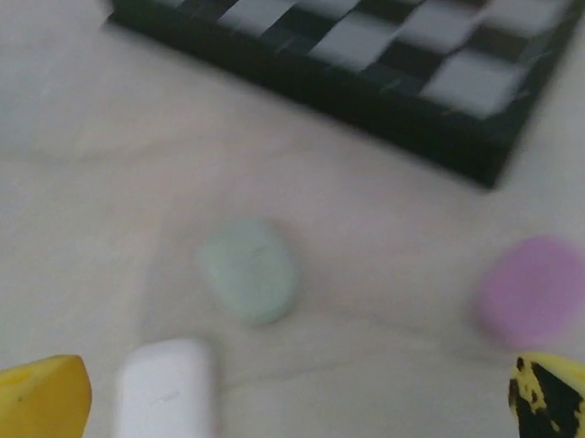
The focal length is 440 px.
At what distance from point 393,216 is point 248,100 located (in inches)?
5.53

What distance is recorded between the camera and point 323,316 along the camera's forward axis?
0.233 metres

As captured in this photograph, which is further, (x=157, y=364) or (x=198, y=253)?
(x=198, y=253)

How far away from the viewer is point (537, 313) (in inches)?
7.87

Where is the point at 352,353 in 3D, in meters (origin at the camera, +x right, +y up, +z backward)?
(0.031, -0.068, -0.222)

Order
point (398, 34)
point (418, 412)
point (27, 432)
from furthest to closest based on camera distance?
point (398, 34) > point (418, 412) > point (27, 432)

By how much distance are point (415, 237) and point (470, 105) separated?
81 millimetres

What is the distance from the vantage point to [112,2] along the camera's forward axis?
1.194ft

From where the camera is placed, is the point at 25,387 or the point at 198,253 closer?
the point at 25,387

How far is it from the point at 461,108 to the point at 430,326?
121mm

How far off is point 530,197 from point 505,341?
93 mm

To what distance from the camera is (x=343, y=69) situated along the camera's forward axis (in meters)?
0.271

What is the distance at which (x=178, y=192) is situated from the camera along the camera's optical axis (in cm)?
28.5

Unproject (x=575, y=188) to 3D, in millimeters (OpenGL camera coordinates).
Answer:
(169, 18, -259)

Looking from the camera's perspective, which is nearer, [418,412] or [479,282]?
[418,412]

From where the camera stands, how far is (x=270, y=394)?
0.708 ft

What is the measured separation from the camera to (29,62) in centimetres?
37.2

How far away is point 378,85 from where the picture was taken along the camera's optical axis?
0.261 m

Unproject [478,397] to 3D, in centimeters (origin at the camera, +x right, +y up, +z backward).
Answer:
(8.7, -8.4, -20.6)

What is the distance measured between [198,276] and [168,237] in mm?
35

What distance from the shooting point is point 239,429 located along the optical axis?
0.209 metres

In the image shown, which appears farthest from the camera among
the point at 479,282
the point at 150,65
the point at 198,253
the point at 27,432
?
the point at 150,65

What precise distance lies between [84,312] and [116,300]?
1.9cm
